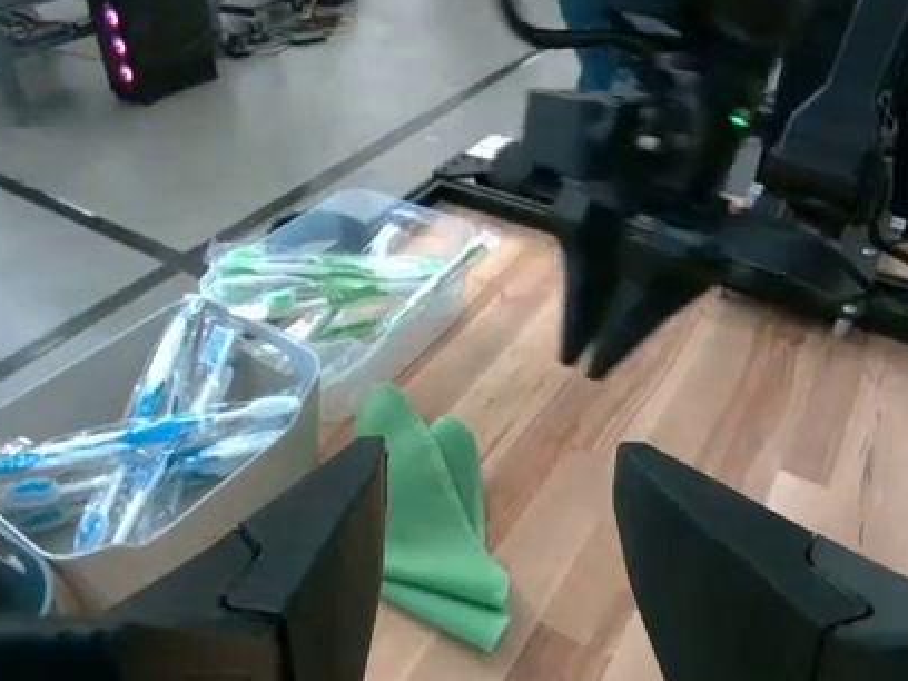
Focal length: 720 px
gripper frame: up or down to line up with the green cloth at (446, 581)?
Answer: down
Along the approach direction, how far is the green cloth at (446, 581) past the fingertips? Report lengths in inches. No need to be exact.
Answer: approx. 10 inches
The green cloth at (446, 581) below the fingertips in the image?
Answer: yes
